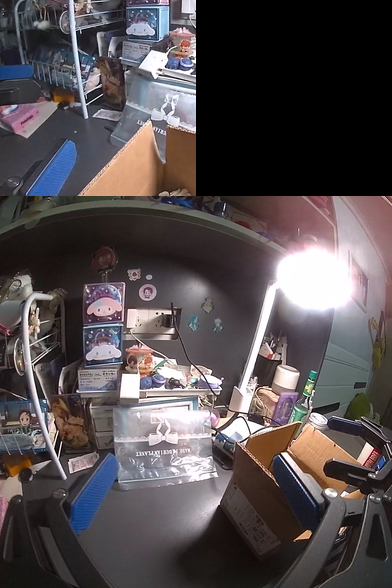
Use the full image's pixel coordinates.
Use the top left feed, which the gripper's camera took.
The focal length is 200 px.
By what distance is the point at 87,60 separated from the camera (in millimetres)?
577

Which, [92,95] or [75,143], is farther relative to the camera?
[92,95]

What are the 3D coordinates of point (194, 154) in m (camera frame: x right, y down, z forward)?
(0.107, 0.067, 0.200)

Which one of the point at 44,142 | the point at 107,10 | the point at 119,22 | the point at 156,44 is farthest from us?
the point at 119,22

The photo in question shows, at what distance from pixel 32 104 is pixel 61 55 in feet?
0.66

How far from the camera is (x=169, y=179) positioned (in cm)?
24.8

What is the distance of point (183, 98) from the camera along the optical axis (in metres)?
0.39

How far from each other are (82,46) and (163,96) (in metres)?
0.39

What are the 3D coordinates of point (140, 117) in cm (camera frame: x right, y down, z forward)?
(9.6, 4.5, 44.0)

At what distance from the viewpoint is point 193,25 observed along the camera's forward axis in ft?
1.61

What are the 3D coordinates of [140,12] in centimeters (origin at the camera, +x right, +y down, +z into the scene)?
(9.5, -21.0, 44.4)

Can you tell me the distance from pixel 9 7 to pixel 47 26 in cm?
58.5

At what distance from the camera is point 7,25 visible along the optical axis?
93.6cm

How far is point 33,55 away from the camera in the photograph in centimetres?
72.8

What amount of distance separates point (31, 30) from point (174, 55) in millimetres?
564

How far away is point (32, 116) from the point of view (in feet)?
1.94

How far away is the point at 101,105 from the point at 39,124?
8.15 inches

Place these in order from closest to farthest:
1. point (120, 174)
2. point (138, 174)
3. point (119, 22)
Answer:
point (120, 174) → point (138, 174) → point (119, 22)

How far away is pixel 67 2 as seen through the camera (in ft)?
1.41

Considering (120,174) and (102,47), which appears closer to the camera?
(120,174)

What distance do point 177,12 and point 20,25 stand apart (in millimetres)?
564

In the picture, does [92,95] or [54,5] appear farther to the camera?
[92,95]

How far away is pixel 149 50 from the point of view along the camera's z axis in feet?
1.50
